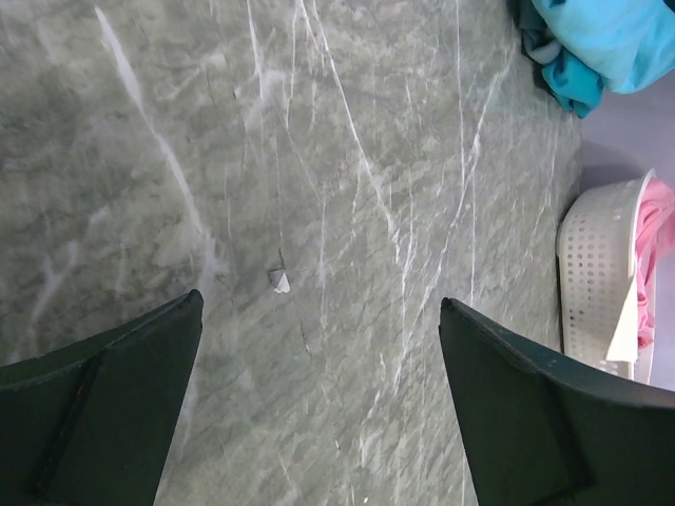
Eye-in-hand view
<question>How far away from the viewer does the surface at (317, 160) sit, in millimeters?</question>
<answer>Somewhere near 214 millimeters.</answer>
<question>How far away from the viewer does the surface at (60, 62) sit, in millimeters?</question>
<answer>Somewhere near 129 millimeters.</answer>
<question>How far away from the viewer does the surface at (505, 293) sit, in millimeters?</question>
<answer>Somewhere near 416 millimeters.</answer>
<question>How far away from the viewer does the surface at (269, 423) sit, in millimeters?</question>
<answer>Somewhere near 199 millimeters.</answer>
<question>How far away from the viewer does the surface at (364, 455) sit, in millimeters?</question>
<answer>Somewhere near 257 millimeters.</answer>
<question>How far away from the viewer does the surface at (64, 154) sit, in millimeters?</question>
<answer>Somewhere near 131 millimeters.</answer>
